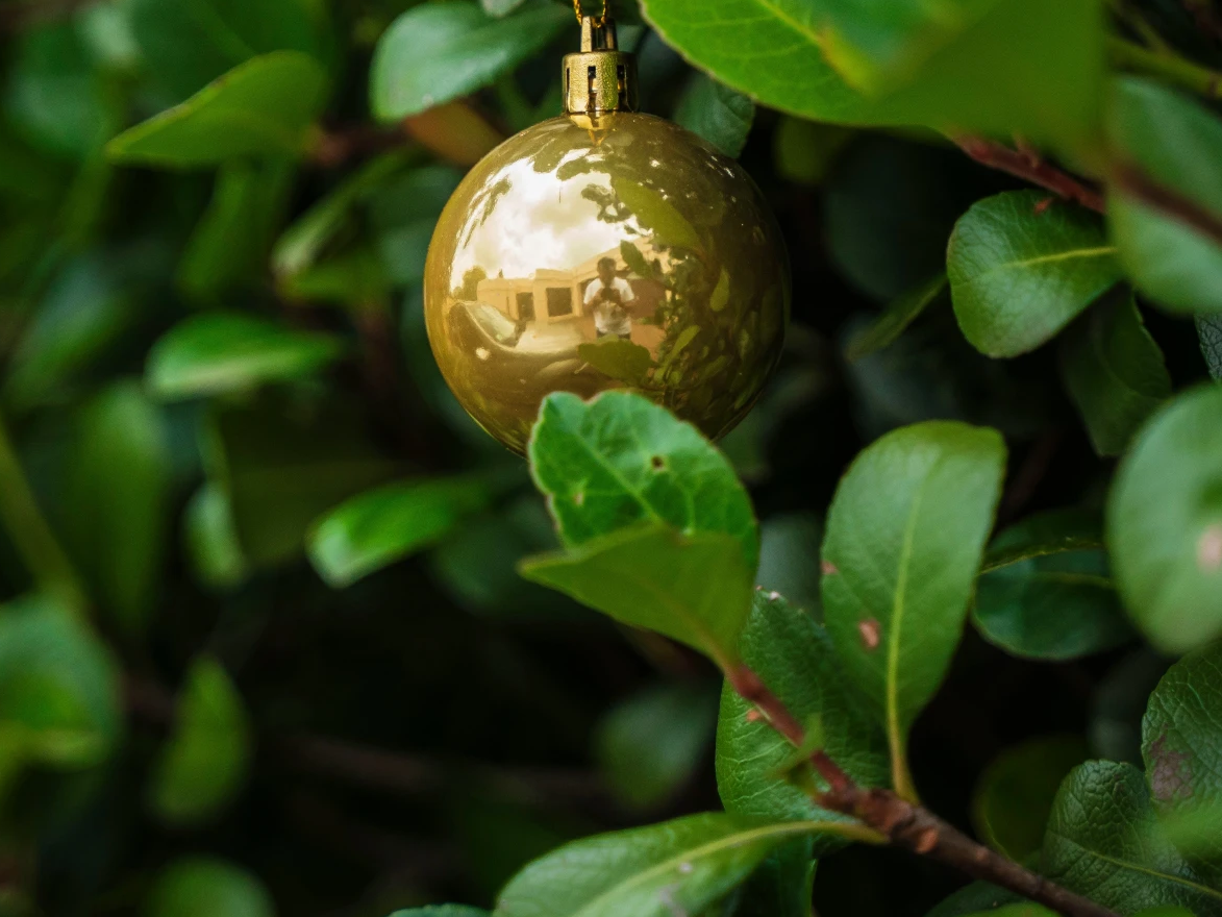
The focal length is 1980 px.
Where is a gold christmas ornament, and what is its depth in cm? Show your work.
Pixel: (604, 265)
Edge pixels: (428, 265), (786, 269)
Size in pixels = sqrt((786 - 428)**2 + (269 - 265)**2) = 358 px
Physical size ~ 4.2 cm
Depth = focal length * physical size / size in pixels = 1980 * 4.2 / 358 = 23.2 cm
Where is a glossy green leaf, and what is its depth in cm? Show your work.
Pixel: (905, 563)
Edge pixels: (896, 788), (934, 421)
Size in pixels = sqrt((934 - 896)**2 + (788 - 421)**2) = 369 px
Physical size ~ 4.1 cm
Depth = focal length * physical size / size in pixels = 1980 * 4.1 / 369 = 22.0 cm
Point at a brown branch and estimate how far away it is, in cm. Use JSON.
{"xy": [964, 847], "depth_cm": 22.0}
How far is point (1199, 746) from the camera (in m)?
0.222
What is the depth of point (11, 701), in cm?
35.5
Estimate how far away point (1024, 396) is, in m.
0.270
